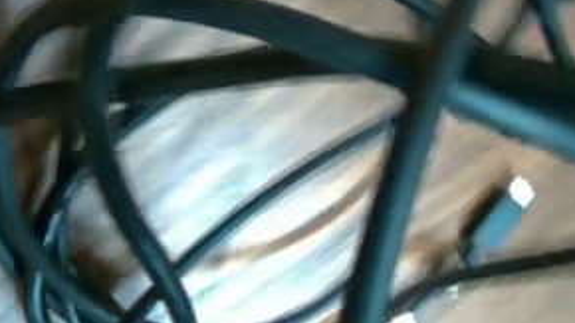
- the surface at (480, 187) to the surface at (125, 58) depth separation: 2.9 inches
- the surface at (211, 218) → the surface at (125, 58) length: 1.8 inches
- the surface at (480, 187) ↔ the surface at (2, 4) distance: 6.0 inches
